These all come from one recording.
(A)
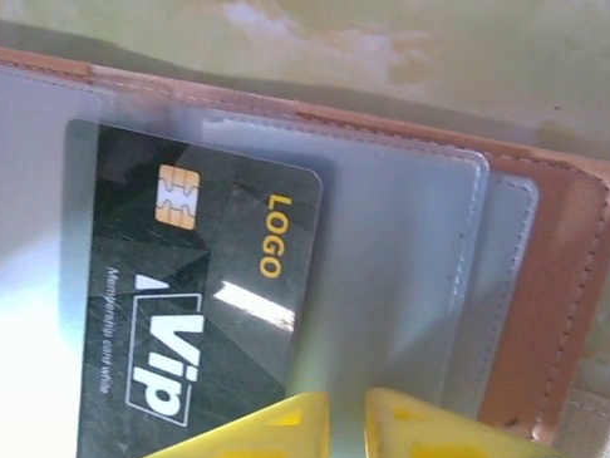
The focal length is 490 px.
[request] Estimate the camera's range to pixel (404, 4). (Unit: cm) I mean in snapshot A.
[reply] 8.5 centimetres
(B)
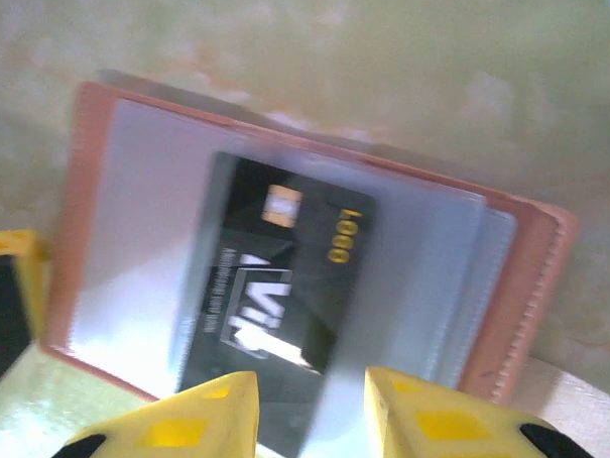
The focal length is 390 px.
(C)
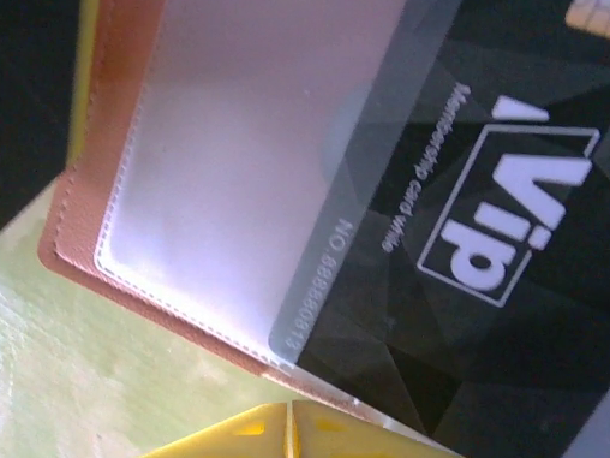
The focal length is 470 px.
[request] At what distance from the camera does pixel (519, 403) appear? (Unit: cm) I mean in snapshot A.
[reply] 9.1 centimetres
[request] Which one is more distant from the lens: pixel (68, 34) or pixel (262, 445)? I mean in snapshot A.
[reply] pixel (68, 34)
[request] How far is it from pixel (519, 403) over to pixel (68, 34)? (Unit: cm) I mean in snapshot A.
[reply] 12.0 centimetres
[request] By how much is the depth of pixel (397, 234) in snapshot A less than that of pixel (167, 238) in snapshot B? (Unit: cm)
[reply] 4.1 centimetres
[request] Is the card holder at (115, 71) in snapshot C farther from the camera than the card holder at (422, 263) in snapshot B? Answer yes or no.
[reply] no
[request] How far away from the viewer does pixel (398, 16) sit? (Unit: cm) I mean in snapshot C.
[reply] 7.7 centimetres
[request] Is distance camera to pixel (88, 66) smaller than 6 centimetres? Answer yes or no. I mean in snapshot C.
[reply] no
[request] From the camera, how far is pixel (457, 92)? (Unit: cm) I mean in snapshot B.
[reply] 11.1 centimetres
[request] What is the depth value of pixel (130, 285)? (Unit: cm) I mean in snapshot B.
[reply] 13.8 centimetres
